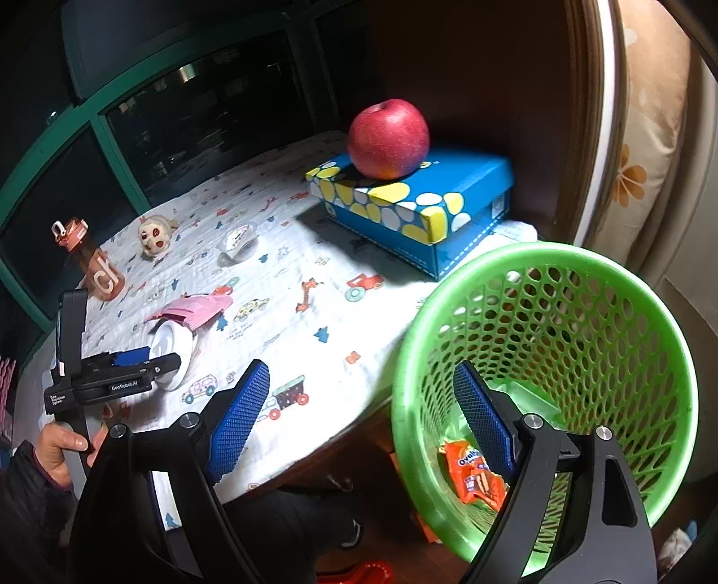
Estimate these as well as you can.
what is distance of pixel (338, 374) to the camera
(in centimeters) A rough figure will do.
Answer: about 24 cm
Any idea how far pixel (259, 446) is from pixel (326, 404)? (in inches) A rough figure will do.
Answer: about 3 in
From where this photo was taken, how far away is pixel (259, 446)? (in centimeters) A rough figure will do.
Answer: about 20 cm
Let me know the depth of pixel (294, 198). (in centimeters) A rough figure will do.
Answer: about 50 cm
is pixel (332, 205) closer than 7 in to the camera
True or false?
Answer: false
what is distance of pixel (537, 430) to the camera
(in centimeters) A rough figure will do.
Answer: about 6 cm
